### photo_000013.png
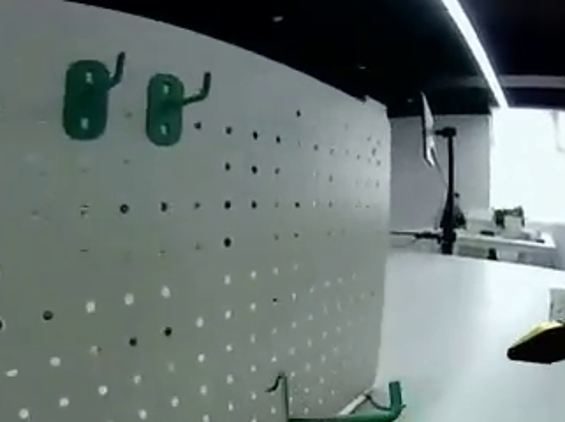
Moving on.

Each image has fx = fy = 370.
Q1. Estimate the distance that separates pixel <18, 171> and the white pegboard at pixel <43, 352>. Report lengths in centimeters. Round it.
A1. 9

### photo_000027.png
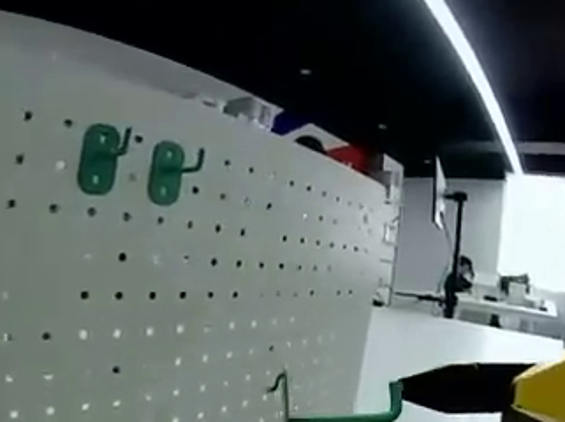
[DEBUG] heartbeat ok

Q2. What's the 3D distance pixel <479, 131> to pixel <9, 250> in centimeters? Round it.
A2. 498

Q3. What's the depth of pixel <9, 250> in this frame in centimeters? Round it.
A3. 17

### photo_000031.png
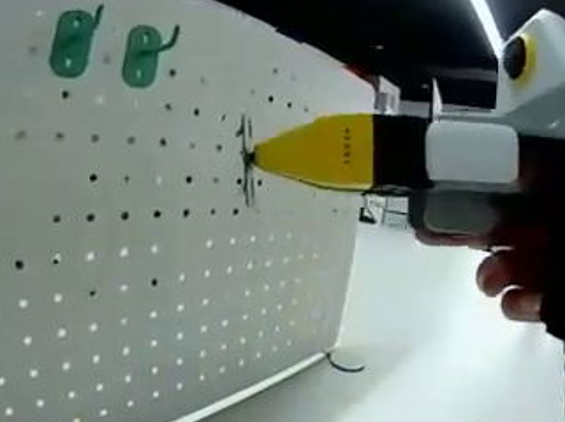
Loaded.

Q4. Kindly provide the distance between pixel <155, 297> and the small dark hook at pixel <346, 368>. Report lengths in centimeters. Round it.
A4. 30

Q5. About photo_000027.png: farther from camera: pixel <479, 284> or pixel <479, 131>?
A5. pixel <479, 131>

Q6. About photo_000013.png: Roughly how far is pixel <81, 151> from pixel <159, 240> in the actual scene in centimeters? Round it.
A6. 7

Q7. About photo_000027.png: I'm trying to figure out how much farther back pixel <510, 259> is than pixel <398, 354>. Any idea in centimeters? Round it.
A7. 368

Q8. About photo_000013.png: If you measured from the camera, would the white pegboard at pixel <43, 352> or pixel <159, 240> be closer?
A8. white pegboard at pixel <43, 352>

